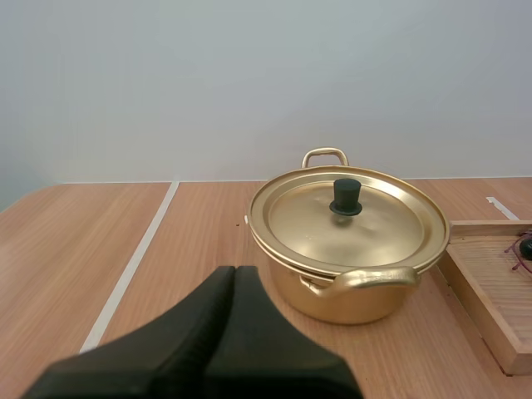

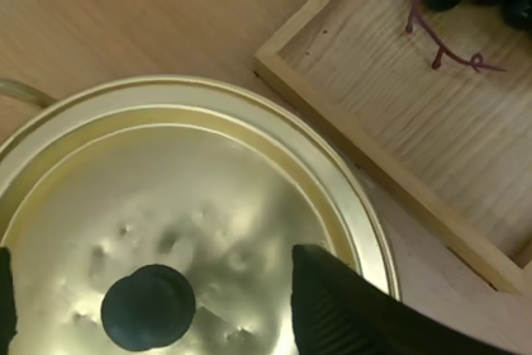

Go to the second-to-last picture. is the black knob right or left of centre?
Right.
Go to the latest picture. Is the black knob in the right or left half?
Left.
